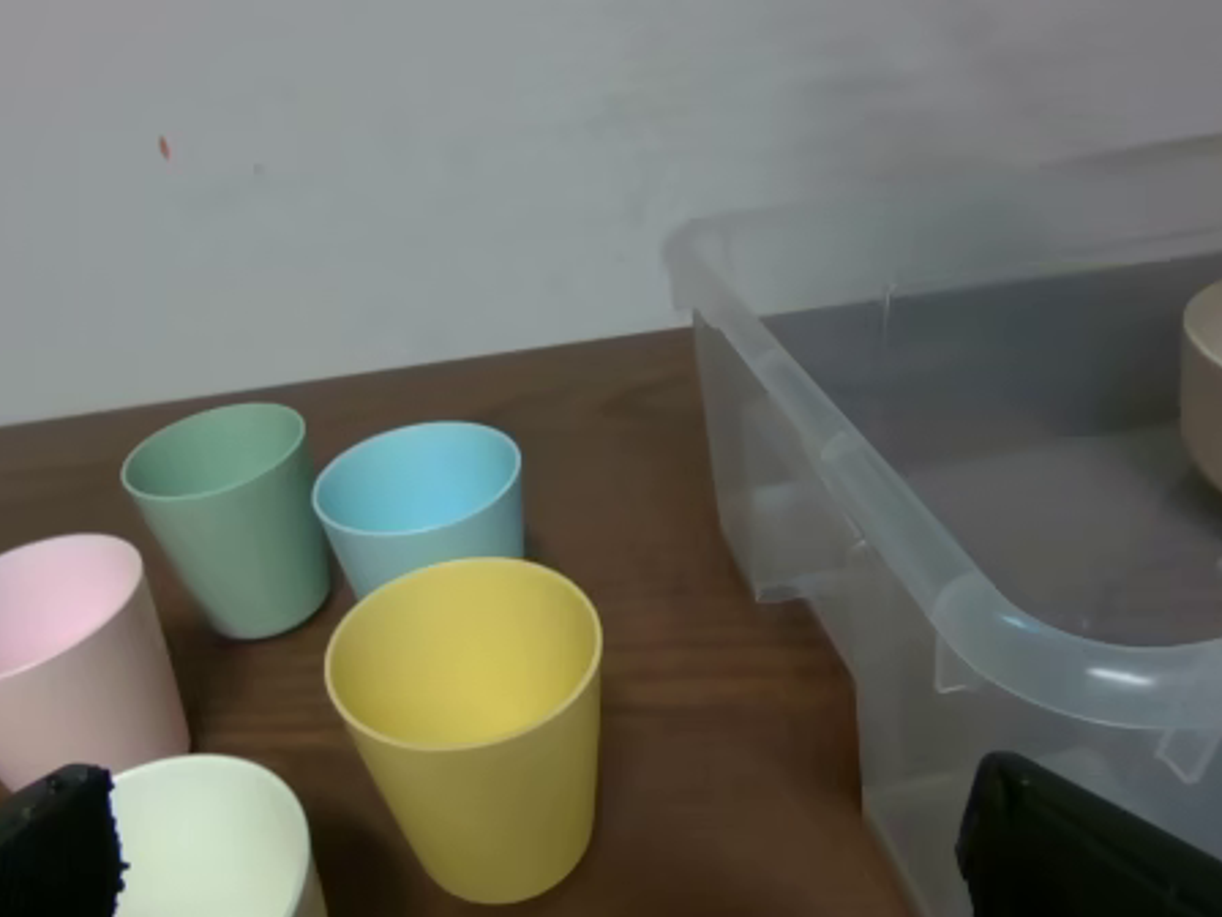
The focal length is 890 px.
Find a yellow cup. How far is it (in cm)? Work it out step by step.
Position in the image: (465, 653)
Endpoints: (419, 570), (574, 865)
Apparent size = √((574 - 419)² + (865 - 570)²) = 333 px
Physical size ≈ 10.0 cm
Distance from the camera = focal length × physical size / apparent size = 890 × 10.0 / 333 = 26.7 cm
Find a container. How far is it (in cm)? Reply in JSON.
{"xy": [1021, 626], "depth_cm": 15.4}
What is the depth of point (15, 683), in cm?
26.3
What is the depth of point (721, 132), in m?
0.53
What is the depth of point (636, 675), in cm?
33.9
